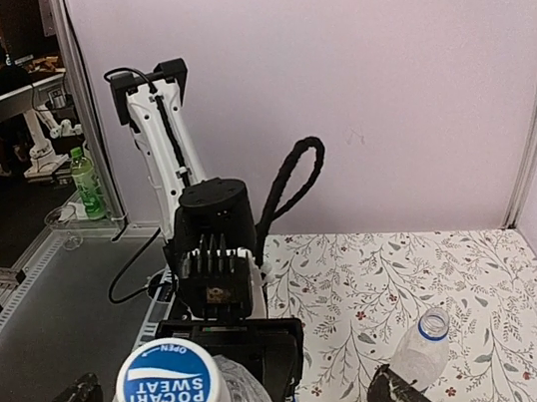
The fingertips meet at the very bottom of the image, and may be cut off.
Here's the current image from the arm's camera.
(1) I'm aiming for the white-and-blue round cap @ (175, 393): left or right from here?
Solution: left
